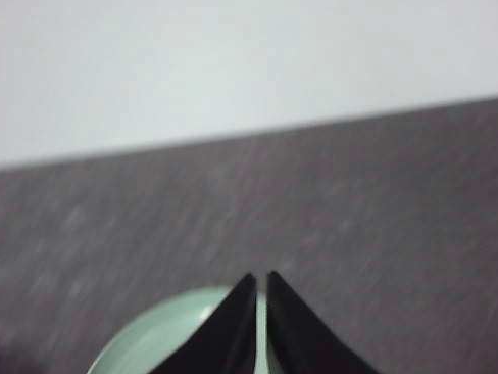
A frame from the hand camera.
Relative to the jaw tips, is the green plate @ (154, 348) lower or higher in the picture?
lower

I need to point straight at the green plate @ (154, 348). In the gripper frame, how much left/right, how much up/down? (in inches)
3.9 inches left, 9.5 inches down

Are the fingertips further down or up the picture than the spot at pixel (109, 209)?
down

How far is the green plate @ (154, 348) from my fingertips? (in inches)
14.2 inches

